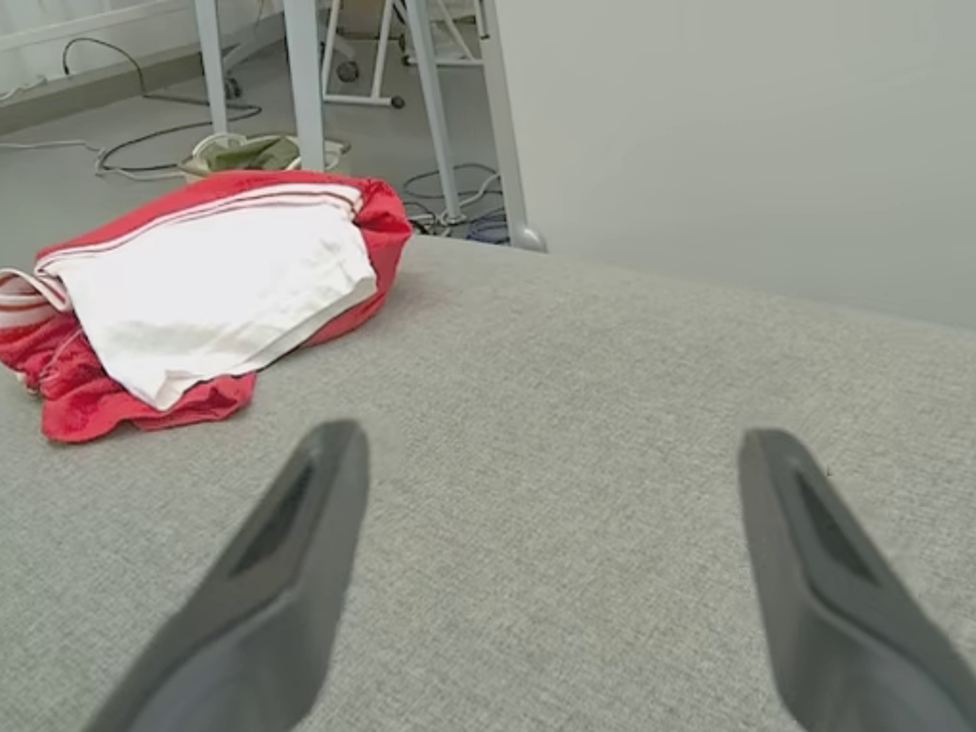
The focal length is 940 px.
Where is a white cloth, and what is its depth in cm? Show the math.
Location: (203, 295)
Edge pixels: (87, 338), (365, 249)
Apparent size = √((365 − 87)² + (338 − 249)²) = 292 px
Actual size ≈ 13.2 cm
Depth = focal length × actual size / apparent size = 940 × 13.2 / 292 = 42.5 cm
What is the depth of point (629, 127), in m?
0.761
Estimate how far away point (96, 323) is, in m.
0.421
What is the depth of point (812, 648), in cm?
8.2
